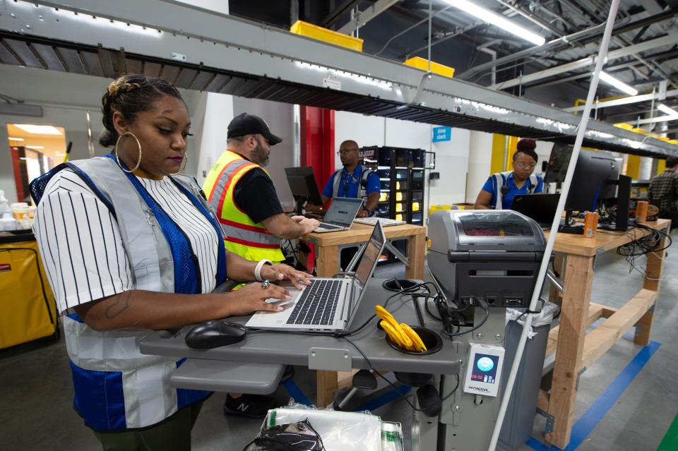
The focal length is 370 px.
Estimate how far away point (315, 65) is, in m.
1.56
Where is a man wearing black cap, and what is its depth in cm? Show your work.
Pixel: (251, 217)
Edge pixels: (245, 113), (258, 416)
Size in pixels = √((258 - 245)² + (416 - 113)²) = 303 px
True size ≈ 143.6 cm
Distance = focal length × true size / size in pixels = 370 × 143.6 / 303 = 175.4 cm
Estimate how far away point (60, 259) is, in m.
0.81
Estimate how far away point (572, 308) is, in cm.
152.0
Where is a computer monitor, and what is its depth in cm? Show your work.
Pixel: (592, 181)
Edge pixels: (577, 209), (608, 153)
Size in pixels = √((608 - 577)² + (209 - 153)²) = 64 px
True size ≈ 33.9 cm
Distance = focal length × true size / size in pixels = 370 × 33.9 / 64 = 196.0 cm
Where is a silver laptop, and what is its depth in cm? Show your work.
Pixel: (325, 298)
Edge pixels: (253, 327), (385, 243)
Size in pixels = √((385 - 253)² + (327 - 243)²) = 156 px
True size ≈ 42.5 cm
Distance = focal length × true size / size in pixels = 370 × 42.5 / 156 = 100.8 cm
